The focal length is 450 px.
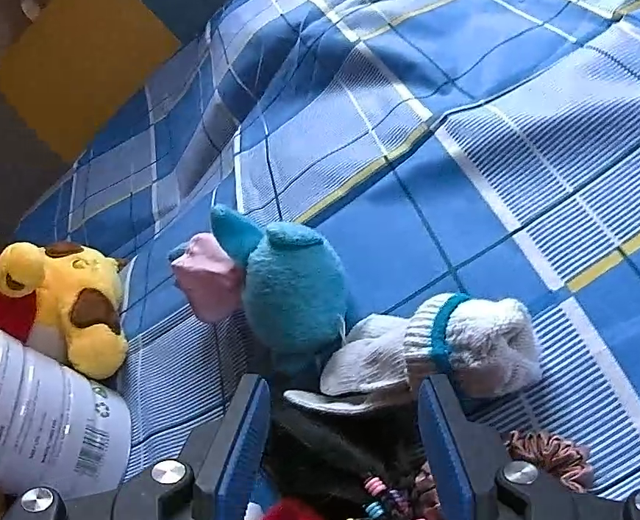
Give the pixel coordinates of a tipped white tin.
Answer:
(31,432)

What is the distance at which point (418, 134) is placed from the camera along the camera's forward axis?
302mm

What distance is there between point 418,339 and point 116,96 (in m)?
0.898

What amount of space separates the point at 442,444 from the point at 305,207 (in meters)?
0.268

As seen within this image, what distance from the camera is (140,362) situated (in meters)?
0.369

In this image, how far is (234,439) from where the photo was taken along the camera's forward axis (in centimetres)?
8.8

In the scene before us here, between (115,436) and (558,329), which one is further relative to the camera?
(115,436)

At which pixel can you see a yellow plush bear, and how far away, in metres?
(14,299), 0.328 metres

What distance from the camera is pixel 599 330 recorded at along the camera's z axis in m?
0.171

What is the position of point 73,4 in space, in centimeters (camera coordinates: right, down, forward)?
(-53.0, -53.9, 74.2)

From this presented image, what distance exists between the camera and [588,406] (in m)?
0.157

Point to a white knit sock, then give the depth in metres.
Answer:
[471, 348], 0.155 metres

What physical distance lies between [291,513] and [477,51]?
1.136ft

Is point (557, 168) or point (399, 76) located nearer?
point (557, 168)

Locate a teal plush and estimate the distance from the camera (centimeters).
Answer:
(290,299), 23.0 centimeters

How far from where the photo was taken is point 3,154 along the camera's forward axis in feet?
2.875

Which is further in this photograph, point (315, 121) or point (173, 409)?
point (315, 121)

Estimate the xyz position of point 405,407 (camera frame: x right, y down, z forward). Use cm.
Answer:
(3.7, 6.4, 18.8)

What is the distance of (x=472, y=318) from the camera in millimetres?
161

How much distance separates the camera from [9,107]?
828 millimetres

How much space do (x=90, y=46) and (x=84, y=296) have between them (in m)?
0.698
